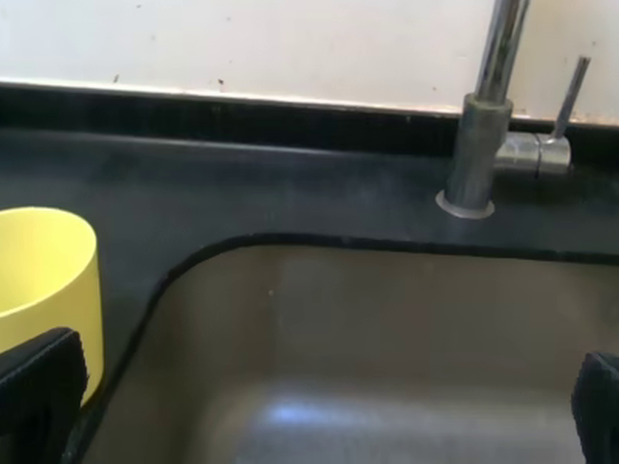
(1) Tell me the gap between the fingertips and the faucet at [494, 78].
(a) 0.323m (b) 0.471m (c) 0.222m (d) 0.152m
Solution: a
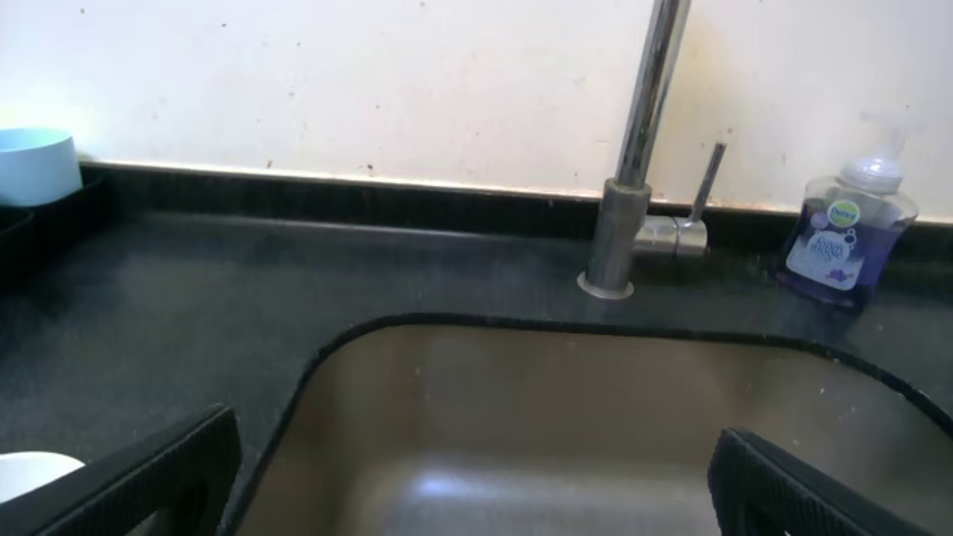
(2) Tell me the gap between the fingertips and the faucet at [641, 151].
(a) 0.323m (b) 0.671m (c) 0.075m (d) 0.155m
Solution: a
